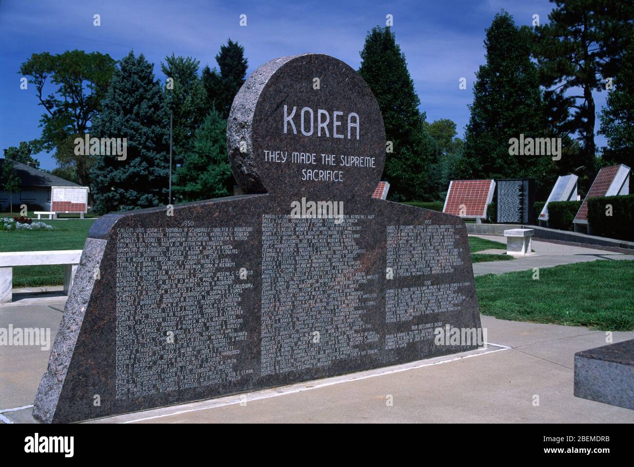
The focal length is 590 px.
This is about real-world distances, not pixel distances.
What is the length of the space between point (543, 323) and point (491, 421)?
4275 mm

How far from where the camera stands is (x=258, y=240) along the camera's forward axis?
5.25m

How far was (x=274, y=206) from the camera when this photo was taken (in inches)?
213

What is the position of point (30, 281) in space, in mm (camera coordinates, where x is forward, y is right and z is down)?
(11352, -5511, 915)

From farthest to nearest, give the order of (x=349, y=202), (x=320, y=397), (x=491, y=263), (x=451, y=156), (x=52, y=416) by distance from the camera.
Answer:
(x=451, y=156) > (x=491, y=263) > (x=349, y=202) > (x=320, y=397) > (x=52, y=416)

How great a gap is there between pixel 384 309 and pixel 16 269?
10.5 m

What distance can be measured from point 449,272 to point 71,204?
156 ft

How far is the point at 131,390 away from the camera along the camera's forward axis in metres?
4.55

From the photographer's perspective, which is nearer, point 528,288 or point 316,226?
point 316,226

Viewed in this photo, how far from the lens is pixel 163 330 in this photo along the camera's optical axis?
15.4 feet

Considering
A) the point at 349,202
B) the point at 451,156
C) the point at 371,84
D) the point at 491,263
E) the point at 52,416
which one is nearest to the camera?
the point at 52,416

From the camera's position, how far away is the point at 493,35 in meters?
41.0

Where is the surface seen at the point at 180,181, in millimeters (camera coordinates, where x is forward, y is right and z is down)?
(45531, -10553, -4044)

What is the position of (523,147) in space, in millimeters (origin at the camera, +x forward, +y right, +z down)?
(37688, 13189, -5465)

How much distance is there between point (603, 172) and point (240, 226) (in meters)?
24.6

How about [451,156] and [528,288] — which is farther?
[451,156]

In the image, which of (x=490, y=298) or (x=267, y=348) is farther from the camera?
(x=490, y=298)

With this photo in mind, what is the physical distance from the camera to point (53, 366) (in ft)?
14.2

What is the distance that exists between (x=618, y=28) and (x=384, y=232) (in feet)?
127

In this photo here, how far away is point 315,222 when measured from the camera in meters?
5.67

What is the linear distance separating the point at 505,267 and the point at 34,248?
42.3 ft

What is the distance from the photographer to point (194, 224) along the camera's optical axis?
4859mm
